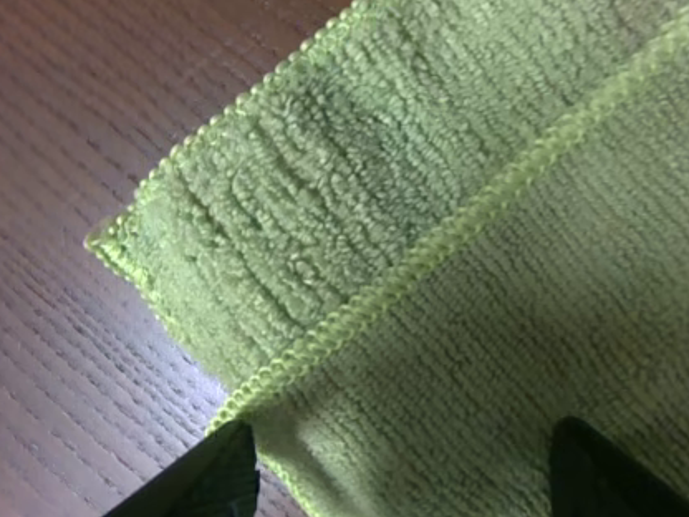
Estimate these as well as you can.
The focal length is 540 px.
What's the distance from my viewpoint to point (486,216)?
around 9.3 centimeters
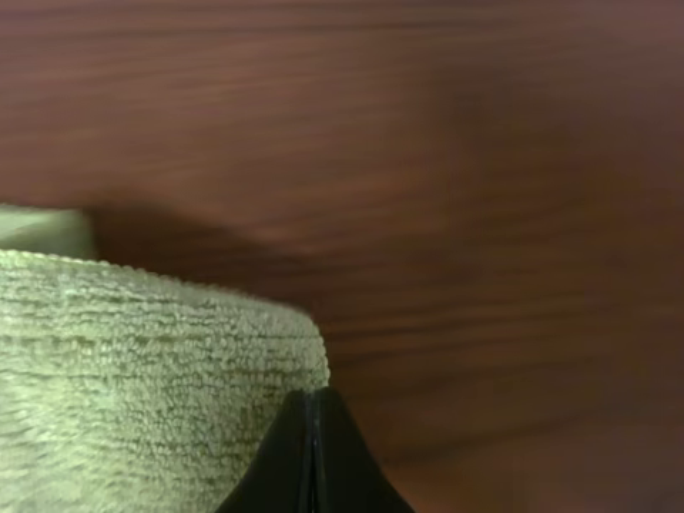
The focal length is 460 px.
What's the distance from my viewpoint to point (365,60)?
around 15.9 centimeters
